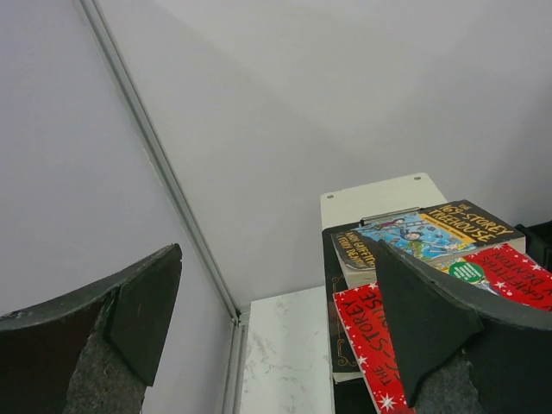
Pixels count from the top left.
Query: closest to cam between point (523, 22) and point (464, 213)?
Result: The closer one is point (464, 213).
Query: Could you estimate how far point (59, 288) is from the camera?
Result: I'd estimate 16.7 in.
Query: Tell me the distance from the viewpoint to point (166, 366).
Result: Maybe 24.0 in.
Query: For this photo, is point (172, 64) or point (39, 165) closer to the camera?
Result: Point (39, 165).
Query: How far does point (354, 41) lie from the point of view of this shot?
Result: Point (354, 41) sits about 26.4 in away.
Query: Could you work out the distance between point (354, 41) and point (39, 165)?
Result: Estimated: 23.2 in.
